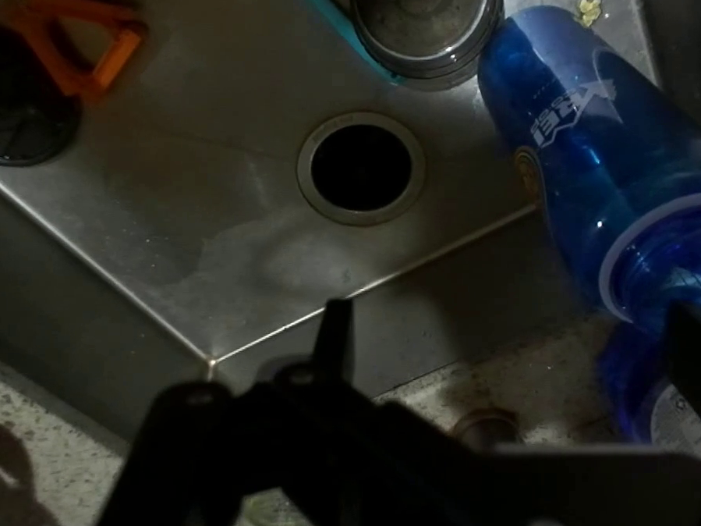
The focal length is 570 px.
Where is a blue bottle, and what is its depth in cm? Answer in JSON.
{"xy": [660, 210], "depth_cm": 23.4}
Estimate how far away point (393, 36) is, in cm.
42.8
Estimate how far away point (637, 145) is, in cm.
25.9
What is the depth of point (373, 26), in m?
0.424
